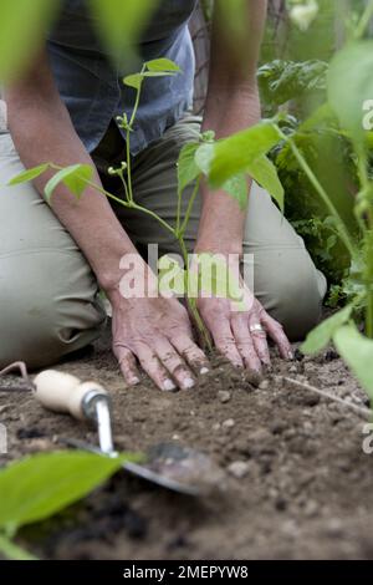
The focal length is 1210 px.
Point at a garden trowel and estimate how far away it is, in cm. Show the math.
Pixel: (157, 457)
Edge pixels: (35, 377), (214, 489)
Size in pixels = sqrt((214 - 35)**2 + (489 - 377)**2) = 211 px
Physical size ~ 23.0 cm
Distance from the camera = focal length * physical size / size in pixels = 1210 * 23.0 / 211 = 131.9 cm
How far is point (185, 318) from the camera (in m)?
1.867
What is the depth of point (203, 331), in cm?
185.1
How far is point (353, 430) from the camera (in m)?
1.432
